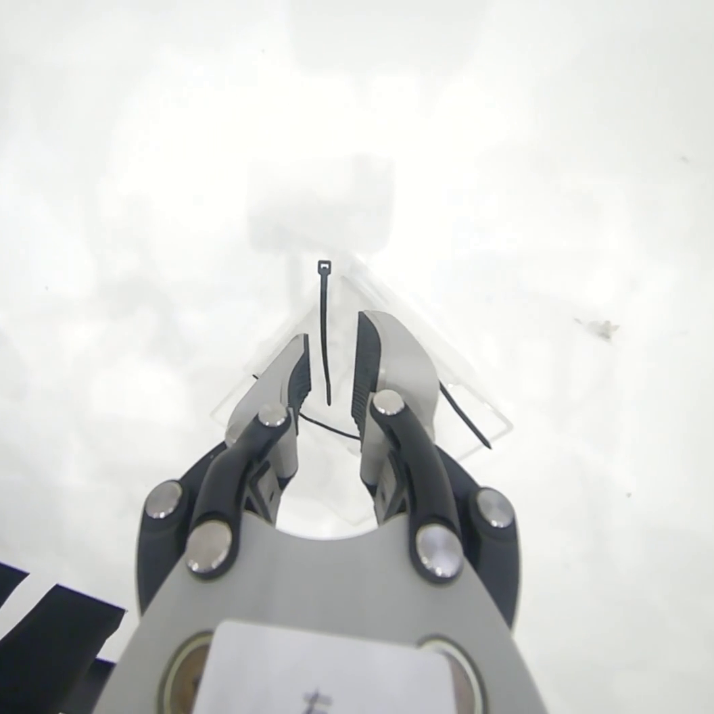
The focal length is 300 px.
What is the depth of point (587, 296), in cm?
13.4
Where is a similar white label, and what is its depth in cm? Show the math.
Location: (260, 668)
Edges: (205, 667), (449, 667)
Size in the image = 449 - 205 = 244 px
True size ≈ 3.6 cm
Depth = focal length * true size / size in the image = 300 * 3.6 / 244 = 4.4 cm
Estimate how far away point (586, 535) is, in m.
0.182
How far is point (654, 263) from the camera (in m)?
0.126
